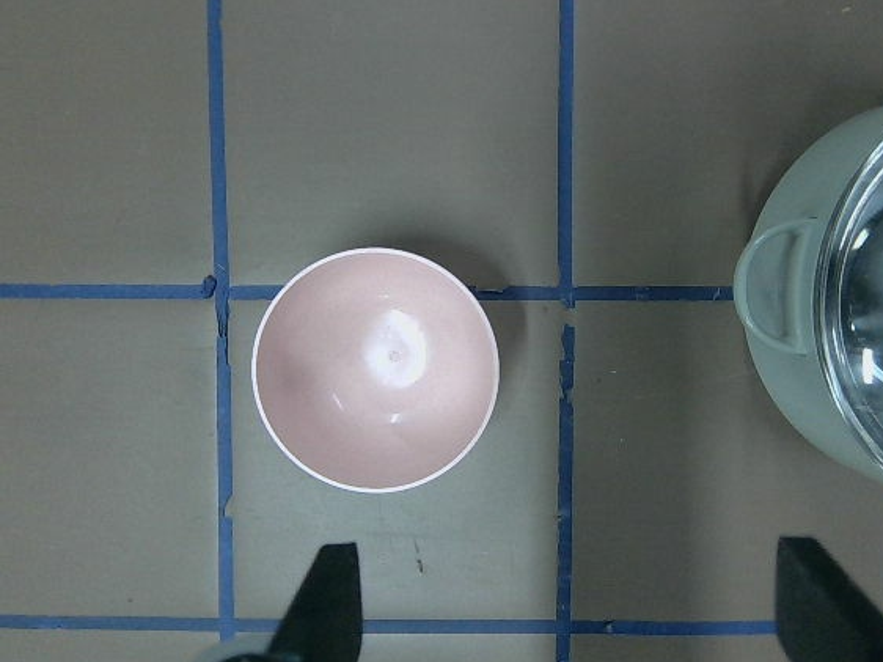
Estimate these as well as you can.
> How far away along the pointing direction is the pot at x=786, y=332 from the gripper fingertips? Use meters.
0.246 m along the approach axis.
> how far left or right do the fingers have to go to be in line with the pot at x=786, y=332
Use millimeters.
For the pot at x=786, y=332: 143 mm to the right.
